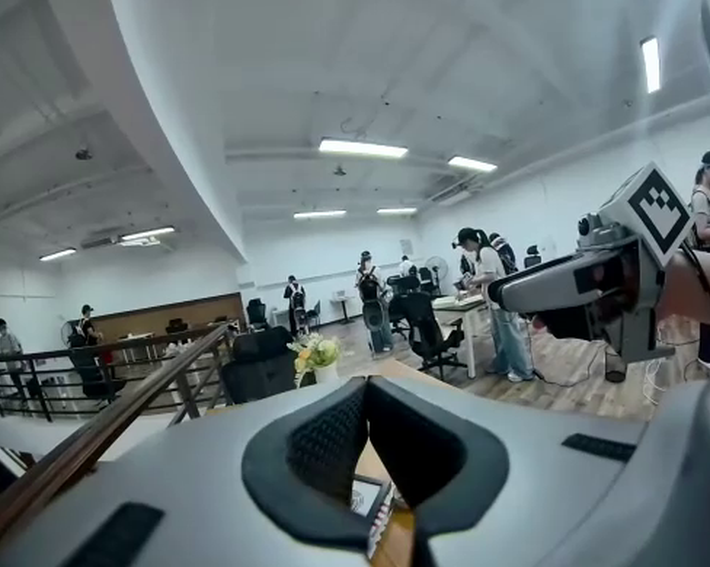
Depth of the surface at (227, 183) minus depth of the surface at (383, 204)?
-2.98 metres
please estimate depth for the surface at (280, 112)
2.48 metres
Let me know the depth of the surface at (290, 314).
5.16 metres
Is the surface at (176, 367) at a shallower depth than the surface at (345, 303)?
Yes
